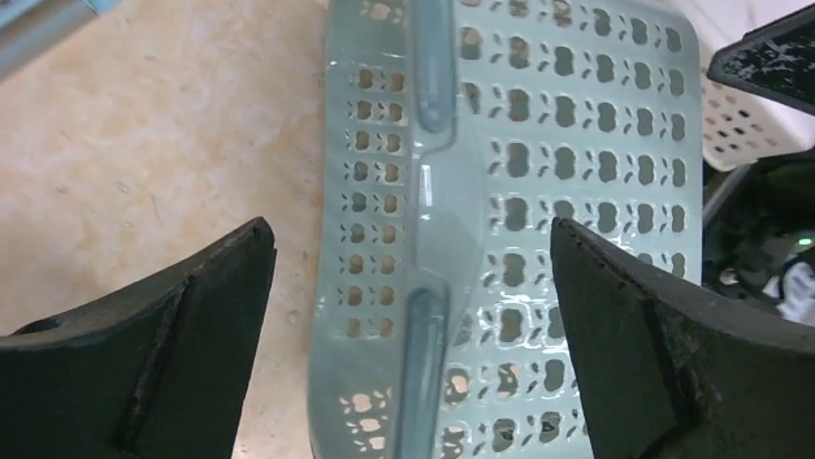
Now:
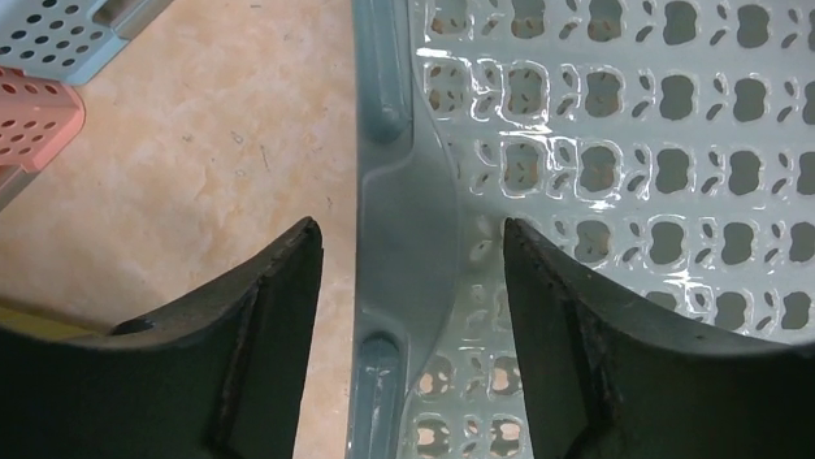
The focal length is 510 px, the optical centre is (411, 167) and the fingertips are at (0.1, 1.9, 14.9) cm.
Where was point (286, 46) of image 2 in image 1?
[182, 97]
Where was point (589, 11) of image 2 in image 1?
[554, 54]
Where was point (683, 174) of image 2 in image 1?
[613, 169]
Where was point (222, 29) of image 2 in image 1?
[111, 78]
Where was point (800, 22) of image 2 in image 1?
[664, 76]
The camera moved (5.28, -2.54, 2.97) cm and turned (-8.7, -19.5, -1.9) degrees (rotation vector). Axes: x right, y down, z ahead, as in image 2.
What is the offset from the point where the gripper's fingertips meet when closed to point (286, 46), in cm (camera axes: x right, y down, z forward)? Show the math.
Same point in image 1: (182, 97)
Lens distortion: small
With the camera's turn undone = (182, 97) rotated by (8.7, 19.5, 1.9) degrees = (369, 20)
Parallax in x = 369 − 286 = 83 px
Pixels from centre = 369 − 411 = -42 px
Depth = (focal length × move right − pixels from centre × move ahead) ÷ parallax = (510 × 5.28 − (-42) × 2.97) ÷ 83 = (2692.8 − (-124.74)) ÷ 83 = 2817.54 ÷ 83 = 33.9 cm
Right of the camera = (x − centre x) × depth ÷ focal length = (286 − 411) × 33.9 ÷ 510 = -8.3 cm
Down from the camera = (y − centre y) × depth ÷ focal length = (46 − 167) × 33.9 ÷ 510 = -8.0 cm
From the fingertips = (right, down, depth) − fingertips = (-8.3, -8.0, 33.9) − (0.1, 1.9, 14.9) = (-8.4, -9.9, 19.0) cm
Between the fingers? no
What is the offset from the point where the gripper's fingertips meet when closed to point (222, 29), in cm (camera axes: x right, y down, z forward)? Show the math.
Same point in image 1: (111, 78)
Lens distortion: small
With the camera's turn undone = (111, 78) rotated by (8.7, 19.5, 1.9) degrees = (310, 5)
Parallax in x = 310 − 222 = 88 px
Pixels from centre = 310 − 411 = -101 px
Depth = (focal length × move right − pixels from centre × move ahead) ÷ parallax = (510 × 5.28 − (-101) × 2.97) ÷ 88 = (2692.8 − (-299.97)) ÷ 88 = 2992.77 ÷ 88 = 34.0 cm
Right of the camera = (x − centre x) × depth ÷ focal length = (222 − 411) × 34.0 ÷ 510 = -12.6 cm
Down from the camera = (y − centre y) × depth ÷ focal length = (29 − 167) × 34.0 ÷ 510 = -9.2 cm
From the fingertips = (right, down, depth) − fingertips = (-12.6, -9.2, 34.0) − (0.1, 1.9, 14.9) = (-12.7, -11.1, 19.1) cm
Between the fingers? no
